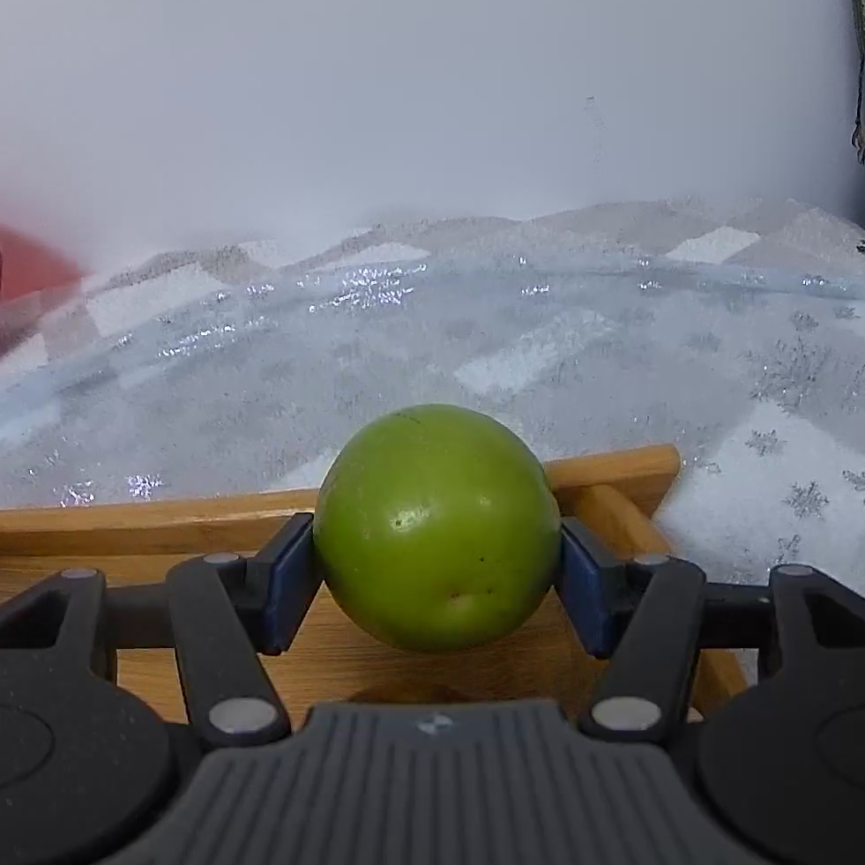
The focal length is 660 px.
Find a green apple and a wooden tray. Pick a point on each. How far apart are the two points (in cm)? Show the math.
Green apple: at (437, 540), depth ~ 11.0 cm
Wooden tray: at (2, 552), depth ~ 21.6 cm
Offset in the image plane ~ 18.2 cm
Depth offset = 21.6 - 11.0 = 10.6 cm
Distance = sqrt(offset in the image plane**2 + depth offset**2) = sqrt(18.2**2 + 10.6**2) = 21.1 cm
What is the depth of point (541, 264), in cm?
36.7
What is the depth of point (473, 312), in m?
0.337
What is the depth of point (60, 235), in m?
0.507
